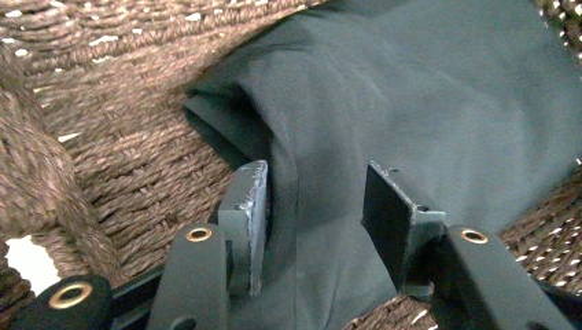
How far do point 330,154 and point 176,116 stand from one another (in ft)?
0.31

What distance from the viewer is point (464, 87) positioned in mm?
199

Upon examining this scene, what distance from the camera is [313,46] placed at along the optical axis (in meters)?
0.17

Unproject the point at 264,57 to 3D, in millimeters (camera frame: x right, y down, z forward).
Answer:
(-14, -56, 155)

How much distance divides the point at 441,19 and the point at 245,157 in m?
0.17

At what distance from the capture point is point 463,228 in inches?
2.79

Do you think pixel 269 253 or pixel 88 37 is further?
pixel 88 37

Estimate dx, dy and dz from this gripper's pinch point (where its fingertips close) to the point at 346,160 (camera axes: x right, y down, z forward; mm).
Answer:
(19, -10, 42)

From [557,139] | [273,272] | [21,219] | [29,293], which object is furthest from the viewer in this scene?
[557,139]

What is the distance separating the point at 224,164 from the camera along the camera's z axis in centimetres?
18.3

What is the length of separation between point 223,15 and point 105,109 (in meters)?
0.09

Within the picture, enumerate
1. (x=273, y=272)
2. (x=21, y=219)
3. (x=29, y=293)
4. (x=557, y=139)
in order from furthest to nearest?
1. (x=557, y=139)
2. (x=29, y=293)
3. (x=273, y=272)
4. (x=21, y=219)

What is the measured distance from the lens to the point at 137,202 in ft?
0.54

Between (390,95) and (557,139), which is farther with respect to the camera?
(557,139)

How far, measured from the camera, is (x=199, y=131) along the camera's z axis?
0.576 feet

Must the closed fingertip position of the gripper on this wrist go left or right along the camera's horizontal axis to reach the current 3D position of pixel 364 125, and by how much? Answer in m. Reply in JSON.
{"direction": "right", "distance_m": 0.031}

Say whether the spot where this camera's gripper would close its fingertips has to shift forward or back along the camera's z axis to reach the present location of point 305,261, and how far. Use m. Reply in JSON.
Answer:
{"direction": "forward", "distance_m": 0.022}

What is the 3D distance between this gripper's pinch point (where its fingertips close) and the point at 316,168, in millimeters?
34

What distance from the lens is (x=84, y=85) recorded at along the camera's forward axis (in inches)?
6.42

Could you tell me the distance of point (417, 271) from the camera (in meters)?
0.08

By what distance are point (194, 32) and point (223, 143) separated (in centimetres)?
7.4

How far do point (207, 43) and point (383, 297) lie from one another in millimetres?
185

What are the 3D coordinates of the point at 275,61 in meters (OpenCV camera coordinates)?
(-0.008, -0.054, 0.154)

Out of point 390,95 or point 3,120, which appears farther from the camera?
point 390,95

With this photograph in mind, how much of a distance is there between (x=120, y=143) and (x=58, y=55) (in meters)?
0.06

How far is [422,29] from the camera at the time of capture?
20.5cm

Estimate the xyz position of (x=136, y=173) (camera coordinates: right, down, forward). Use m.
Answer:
(-0.086, 0.005, 0.166)
